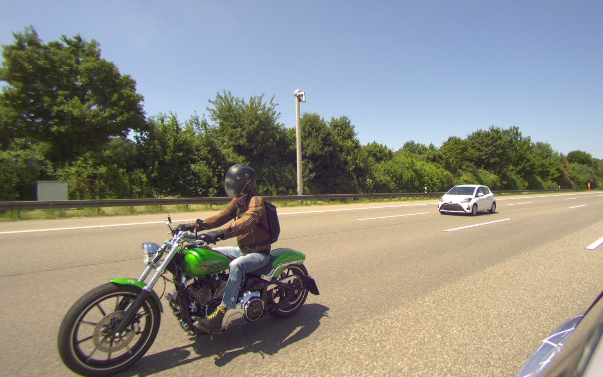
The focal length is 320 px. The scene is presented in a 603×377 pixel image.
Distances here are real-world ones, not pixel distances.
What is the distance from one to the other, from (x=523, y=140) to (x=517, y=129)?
3.04m

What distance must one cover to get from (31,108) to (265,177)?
16294 mm

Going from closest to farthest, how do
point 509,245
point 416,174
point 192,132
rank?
1. point 509,245
2. point 192,132
3. point 416,174

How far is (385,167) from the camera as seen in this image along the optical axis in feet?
127

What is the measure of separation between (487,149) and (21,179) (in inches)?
2577

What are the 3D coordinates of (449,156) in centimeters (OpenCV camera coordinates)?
(2279, -468, 4906)

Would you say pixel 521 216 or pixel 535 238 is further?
pixel 521 216

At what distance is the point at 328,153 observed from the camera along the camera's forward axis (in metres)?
30.3

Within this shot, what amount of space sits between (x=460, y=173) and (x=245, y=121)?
39215mm

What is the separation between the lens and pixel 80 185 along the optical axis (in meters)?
18.8

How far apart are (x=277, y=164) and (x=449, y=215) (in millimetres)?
16716

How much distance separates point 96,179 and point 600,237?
23.5 metres

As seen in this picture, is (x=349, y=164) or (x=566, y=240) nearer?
(x=566, y=240)

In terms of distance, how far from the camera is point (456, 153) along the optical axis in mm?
53952

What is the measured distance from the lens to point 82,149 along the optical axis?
19216mm

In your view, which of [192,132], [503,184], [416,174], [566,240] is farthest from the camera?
[503,184]

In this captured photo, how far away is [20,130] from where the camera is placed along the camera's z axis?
18.1 m

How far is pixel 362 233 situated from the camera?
9.51 meters

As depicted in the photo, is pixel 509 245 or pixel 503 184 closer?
pixel 509 245

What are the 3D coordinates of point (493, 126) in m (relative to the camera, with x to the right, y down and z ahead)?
(37.44, -11.70, 62.08)

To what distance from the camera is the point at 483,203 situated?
1599 centimetres

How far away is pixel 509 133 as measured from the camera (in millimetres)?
70900

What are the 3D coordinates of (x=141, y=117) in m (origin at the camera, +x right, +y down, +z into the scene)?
(-10.94, -4.65, 21.51)
